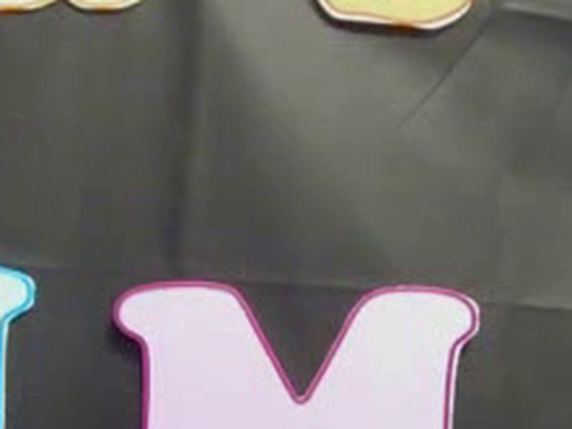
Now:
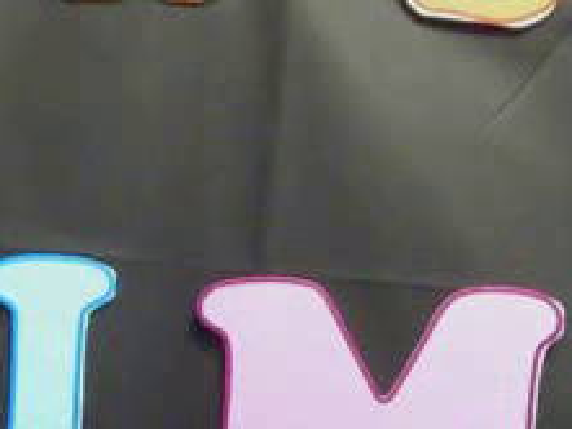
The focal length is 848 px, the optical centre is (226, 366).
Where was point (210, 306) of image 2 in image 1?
[128, 312]
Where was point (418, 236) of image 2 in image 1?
[332, 238]
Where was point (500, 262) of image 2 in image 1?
[415, 261]
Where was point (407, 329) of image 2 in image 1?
[323, 330]
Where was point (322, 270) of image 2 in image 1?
[238, 273]
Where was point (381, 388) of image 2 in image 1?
[298, 389]
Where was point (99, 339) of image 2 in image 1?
[19, 348]
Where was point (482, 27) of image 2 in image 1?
[396, 28]
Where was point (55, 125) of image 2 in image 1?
out of view
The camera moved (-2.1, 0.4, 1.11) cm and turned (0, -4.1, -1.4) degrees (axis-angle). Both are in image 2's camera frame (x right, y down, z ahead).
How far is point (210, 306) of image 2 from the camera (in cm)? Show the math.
Same point in image 1: (128, 312)
Lens distortion: too large to triangulate
Estimated depth ≈ 79.7 cm
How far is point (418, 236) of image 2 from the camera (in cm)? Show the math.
Same point in image 1: (332, 238)
Lens distortion: too large to triangulate
Estimated depth ≈ 80.4 cm
